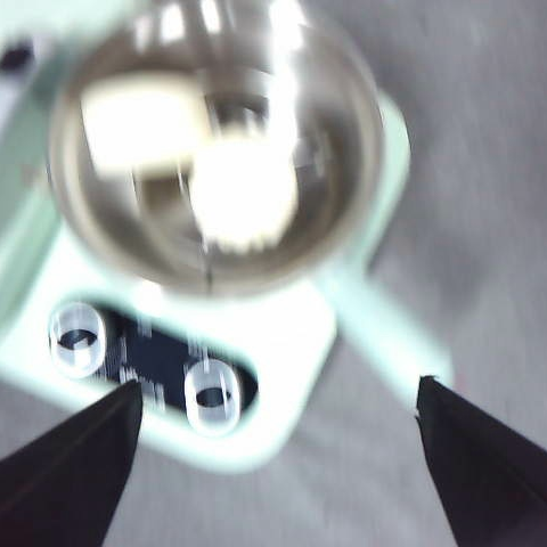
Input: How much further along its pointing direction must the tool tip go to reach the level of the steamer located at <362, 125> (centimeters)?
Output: 14.2 centimeters more.
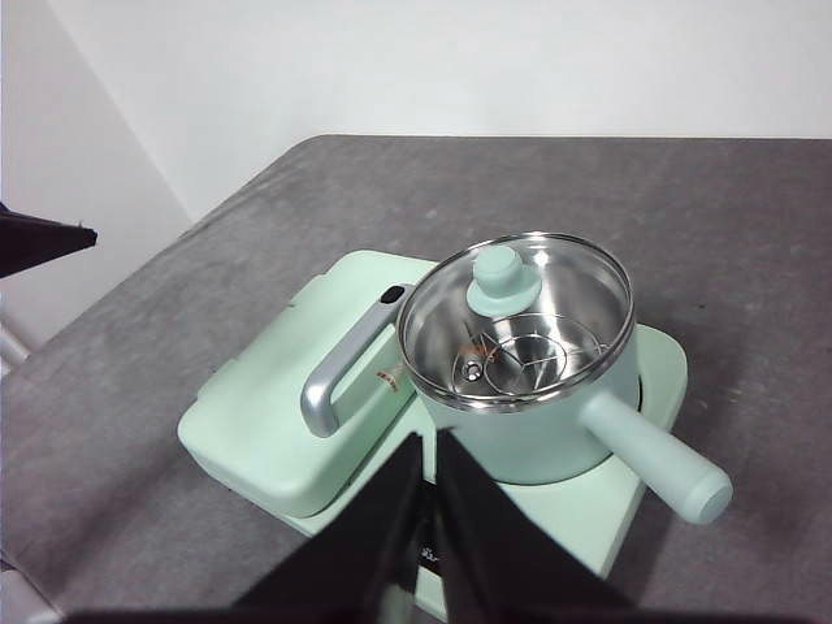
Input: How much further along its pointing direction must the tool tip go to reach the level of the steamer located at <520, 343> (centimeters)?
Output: 25.0 centimeters more.
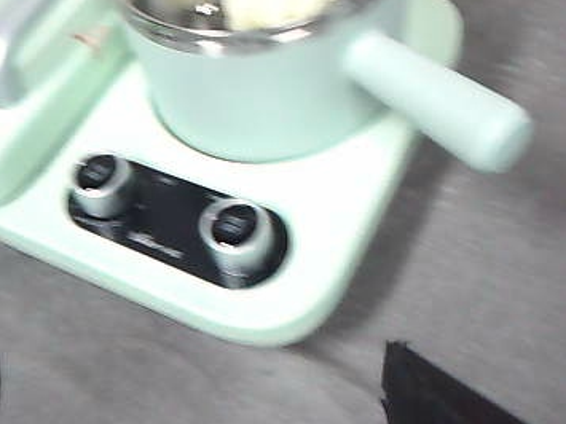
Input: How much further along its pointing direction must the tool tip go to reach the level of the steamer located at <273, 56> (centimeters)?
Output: 22.5 centimeters more.
